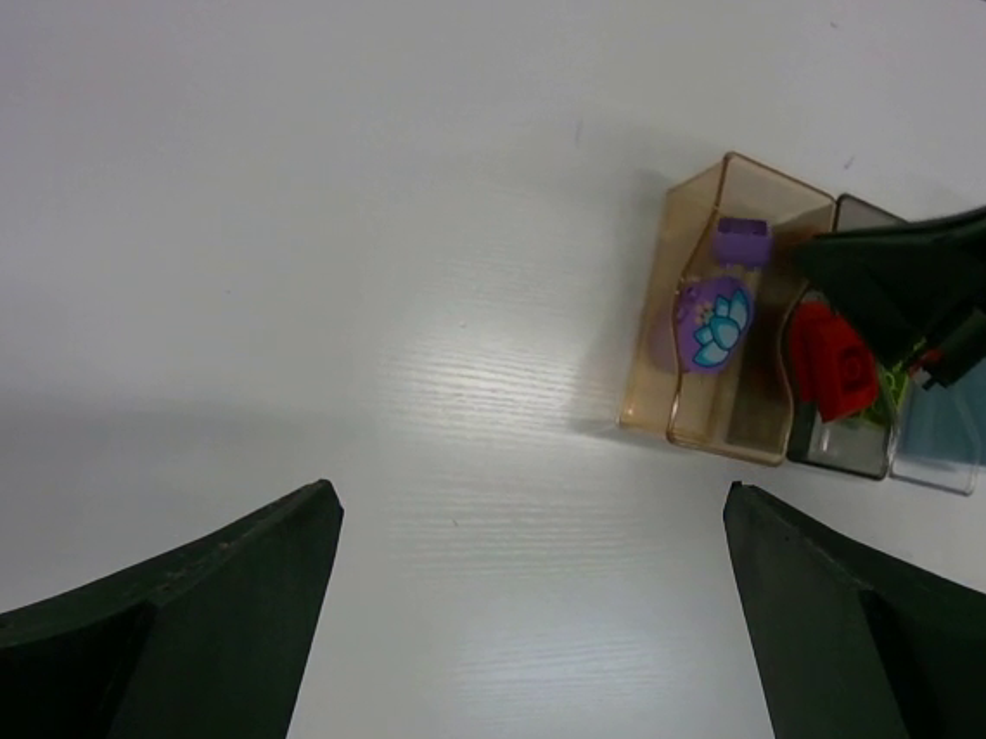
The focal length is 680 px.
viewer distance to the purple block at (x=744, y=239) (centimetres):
40
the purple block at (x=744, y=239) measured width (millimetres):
27
